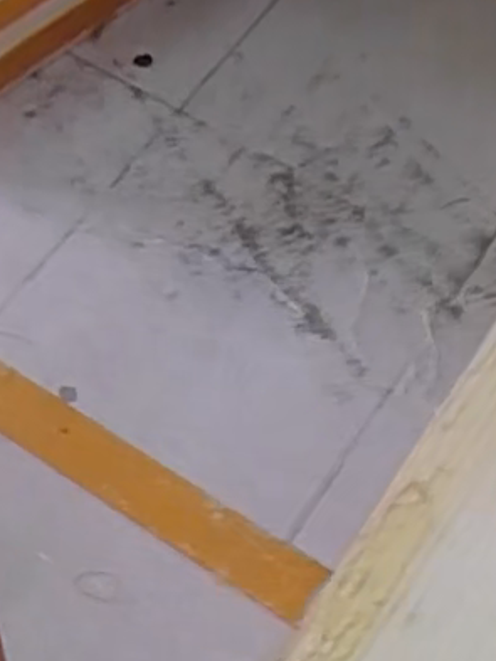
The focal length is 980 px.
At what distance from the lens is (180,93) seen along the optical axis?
1426mm

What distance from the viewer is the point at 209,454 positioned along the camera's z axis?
1.14m

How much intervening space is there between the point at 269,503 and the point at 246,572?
0.09 m

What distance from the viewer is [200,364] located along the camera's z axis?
119.3 cm

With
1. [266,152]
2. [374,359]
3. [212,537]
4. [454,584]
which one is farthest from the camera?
[266,152]

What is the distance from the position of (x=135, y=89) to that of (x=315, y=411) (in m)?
0.56

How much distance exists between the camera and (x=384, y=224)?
132.6 centimetres

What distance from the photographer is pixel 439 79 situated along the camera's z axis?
1470 millimetres

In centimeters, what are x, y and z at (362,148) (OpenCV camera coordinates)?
(14.9, -23.9, 137.1)

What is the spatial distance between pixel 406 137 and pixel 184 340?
0.43m

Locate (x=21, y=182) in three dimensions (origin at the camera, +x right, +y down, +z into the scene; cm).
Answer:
(-31.2, -20.1, 134.0)

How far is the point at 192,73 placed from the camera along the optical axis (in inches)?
55.93

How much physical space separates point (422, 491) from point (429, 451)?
16 millimetres

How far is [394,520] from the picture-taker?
34.1cm

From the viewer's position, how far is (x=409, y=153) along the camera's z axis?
1370 mm

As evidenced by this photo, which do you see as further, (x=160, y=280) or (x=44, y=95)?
(x=44, y=95)

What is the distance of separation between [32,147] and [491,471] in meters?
1.11

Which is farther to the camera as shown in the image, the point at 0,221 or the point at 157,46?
the point at 157,46

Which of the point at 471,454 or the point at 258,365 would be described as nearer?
the point at 471,454

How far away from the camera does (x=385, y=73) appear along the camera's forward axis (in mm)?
1461

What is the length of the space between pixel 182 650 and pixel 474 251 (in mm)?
631

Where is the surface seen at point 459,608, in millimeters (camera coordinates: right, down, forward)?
(70, 93, 328)

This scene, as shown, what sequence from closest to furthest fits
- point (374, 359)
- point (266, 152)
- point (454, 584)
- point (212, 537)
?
1. point (454, 584)
2. point (212, 537)
3. point (374, 359)
4. point (266, 152)
